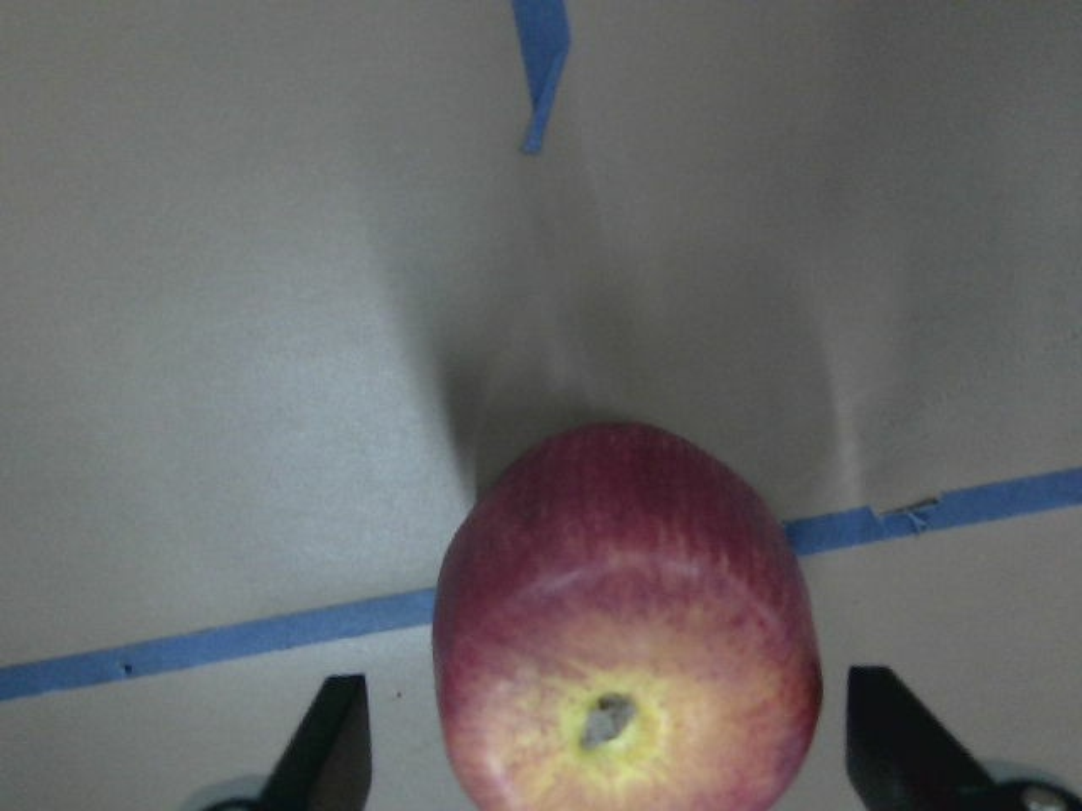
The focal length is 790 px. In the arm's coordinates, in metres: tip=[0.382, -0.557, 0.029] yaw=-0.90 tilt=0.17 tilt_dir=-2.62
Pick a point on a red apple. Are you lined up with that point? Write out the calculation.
Red apple: pixel (626, 634)
Going straight down, the gripper lands at: (602, 688)
Error right in the picture ≈ 0.003 m
Error up in the picture ≈ 0.031 m
Picture right, in the arm's axes = (cos(yaw), sin(yaw)) = (cos(-0.90), sin(-0.90)) = (0.622, -0.783)
Picture up, in the arm's axes = (-sin(yaw), cos(yaw)) = (0.783, 0.622)
Move = error right * picture right + error up * picture up = 0.003 * (0.622, -0.783) + 0.031 * (0.783, 0.622) = (0.026, 0.017) m
Goal = tip + move = (0.382, -0.557) + (0.026, 0.017) = (0.408, -0.540) m
Length of the move = sqrt(0.026^2 + 0.017^2) = 0.031 m
Lined up (within 0.02 m)? 0.031 >= 0.02, so no
